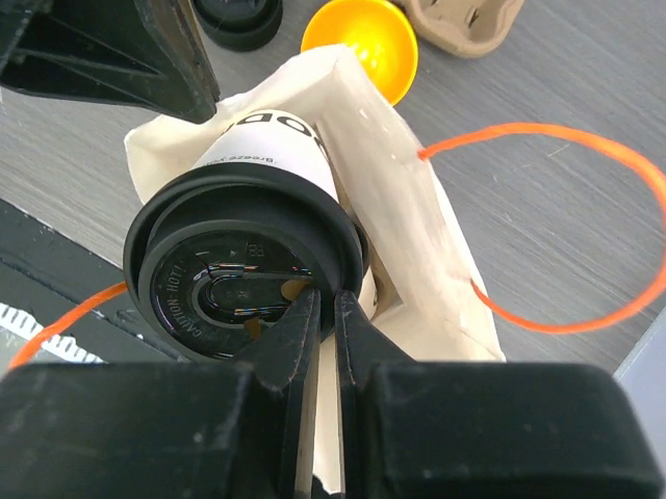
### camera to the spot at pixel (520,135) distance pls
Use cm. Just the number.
46.4

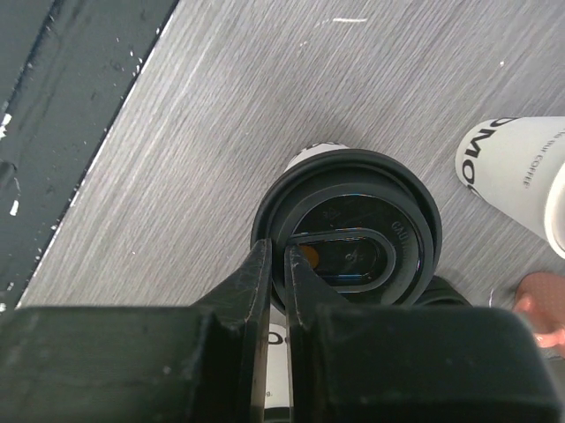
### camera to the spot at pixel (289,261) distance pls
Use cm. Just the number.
12.1

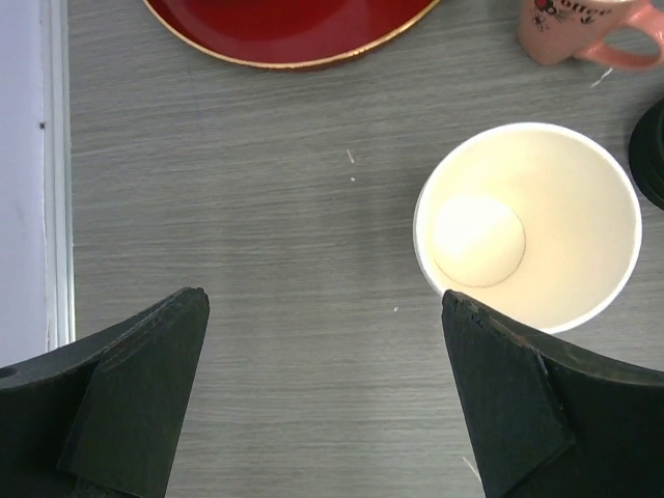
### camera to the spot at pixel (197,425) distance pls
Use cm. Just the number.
32.0

